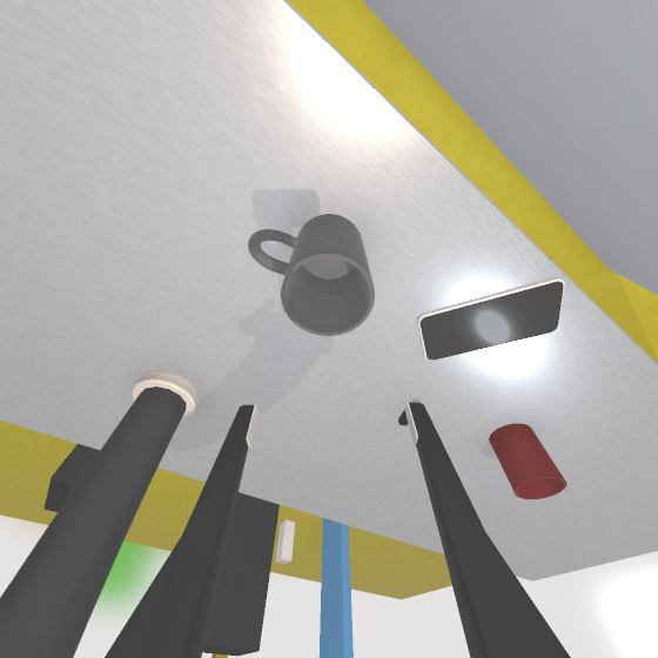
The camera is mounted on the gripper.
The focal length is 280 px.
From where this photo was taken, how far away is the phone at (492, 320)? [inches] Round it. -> 13 inches
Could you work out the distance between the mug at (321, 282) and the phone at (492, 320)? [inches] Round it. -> 8 inches
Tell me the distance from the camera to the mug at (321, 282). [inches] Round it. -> 12 inches
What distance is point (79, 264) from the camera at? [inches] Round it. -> 12 inches
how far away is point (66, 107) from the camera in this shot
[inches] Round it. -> 9 inches
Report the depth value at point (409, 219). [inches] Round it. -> 11 inches
